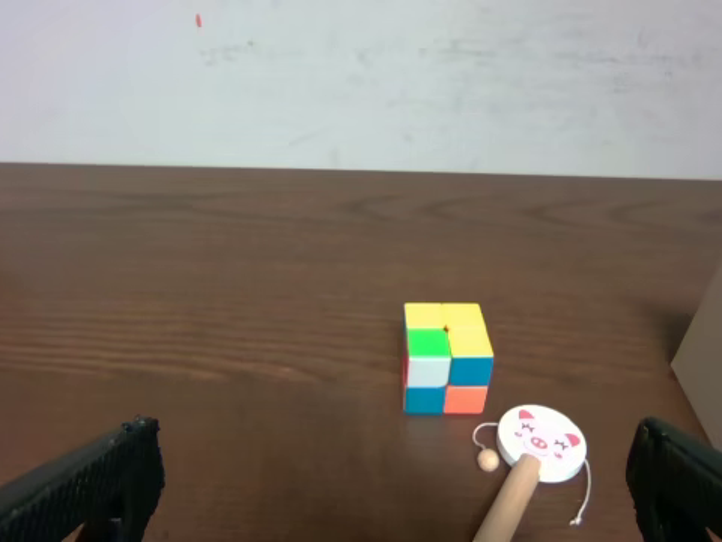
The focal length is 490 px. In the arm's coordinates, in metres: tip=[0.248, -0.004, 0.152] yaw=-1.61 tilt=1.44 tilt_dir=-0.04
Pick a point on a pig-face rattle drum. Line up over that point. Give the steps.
Pig-face rattle drum: pixel (540, 437)
Where the gripper would land: below the picture
Offset right in the picture ≈ 0.092 m
Offset up in the picture ≈ 0.121 m
Picture right, in the arm's axes = (cos(yaw), sin(yaw)) = (cos(-1.61), sin(-1.61)) = (-0.039, -0.999)
Picture up, in the arm's axes = (-sin(yaw), cos(yaw)) = (0.999, -0.039)
Move = offset right · picture right + offset up · picture up = 0.092 · (-0.039, -0.999) + 0.121 · (0.999, -0.039) = (0.117, -0.097) m
Target = tip + move = (0.248, -0.004) + (0.117, -0.097) = (0.365, -0.101) m
Length of the move = √(0.117² + (-0.097)²) = 0.152 m
Lined up before moving (within 0.02 m)? 0.152 ≥ 0.02, so no
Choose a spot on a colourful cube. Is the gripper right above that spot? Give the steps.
Colourful cube: pixel (447, 357)
Where the gripper would land: below the picture
Offset right in the picture ≈ 0.036 m
Offset up in the picture ≈ 0.145 m
Picture right, in the arm's axes = (cos(yaw), sin(yaw)) = (cos(-1.61), sin(-1.61)) = (-0.039, -0.999)
Picture up, in the arm's axes = (-sin(yaw), cos(yaw)) = (0.999, -0.039)
Move = offset right · picture right + offset up · picture up = 0.036 · (-0.039, -0.999) + 0.145 · (0.999, -0.039) = (0.143, -0.042) m
Target = tip + move = (0.248, -0.004) + (0.143, -0.042) = (0.391, -0.046) m
Length of the move = √(0.143² + (-0.042)²) = 0.149 m
Lined up (within 0.02 m)? 0.149 ≥ 0.02, so no
